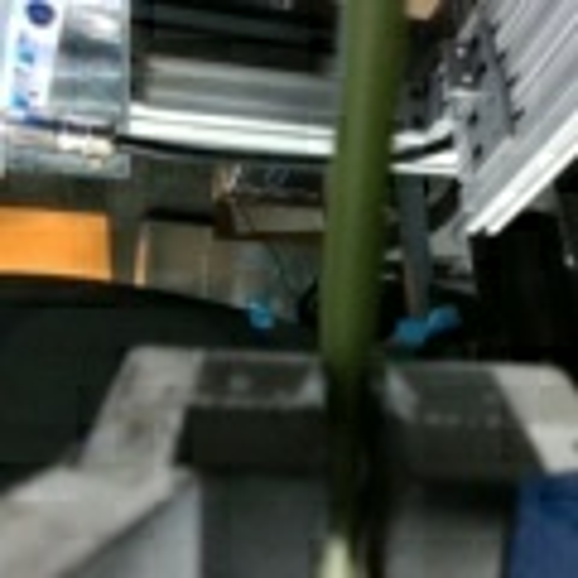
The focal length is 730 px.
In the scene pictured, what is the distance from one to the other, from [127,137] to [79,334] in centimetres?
58.4

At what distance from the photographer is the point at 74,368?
96.2 cm

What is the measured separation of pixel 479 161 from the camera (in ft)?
1.65

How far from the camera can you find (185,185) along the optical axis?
202.9 cm

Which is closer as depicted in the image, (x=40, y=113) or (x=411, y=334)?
(x=40, y=113)

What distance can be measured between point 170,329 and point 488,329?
498 millimetres

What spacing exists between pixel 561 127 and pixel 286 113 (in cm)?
23.7

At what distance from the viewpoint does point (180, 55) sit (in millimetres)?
584

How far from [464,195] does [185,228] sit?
1.64 m

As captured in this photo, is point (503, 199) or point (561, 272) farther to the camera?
point (561, 272)

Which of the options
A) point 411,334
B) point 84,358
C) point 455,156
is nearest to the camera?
point 455,156

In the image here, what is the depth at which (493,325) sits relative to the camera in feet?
3.85

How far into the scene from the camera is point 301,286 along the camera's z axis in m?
2.06

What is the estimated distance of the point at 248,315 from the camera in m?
1.11

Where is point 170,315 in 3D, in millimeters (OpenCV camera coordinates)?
(-200, 5, 1032)

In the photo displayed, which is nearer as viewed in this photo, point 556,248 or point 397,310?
point 397,310

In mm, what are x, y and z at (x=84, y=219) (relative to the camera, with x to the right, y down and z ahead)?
(-646, -262, 2076)

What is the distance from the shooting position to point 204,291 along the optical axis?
2198mm

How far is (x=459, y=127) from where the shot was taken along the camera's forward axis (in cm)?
53.9

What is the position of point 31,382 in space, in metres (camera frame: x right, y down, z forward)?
(-0.360, 0.091, 0.941)

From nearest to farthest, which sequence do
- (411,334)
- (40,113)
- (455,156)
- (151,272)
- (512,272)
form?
(40,113), (455,156), (411,334), (512,272), (151,272)

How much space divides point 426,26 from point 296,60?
22.74 inches

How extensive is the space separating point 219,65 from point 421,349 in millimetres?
688
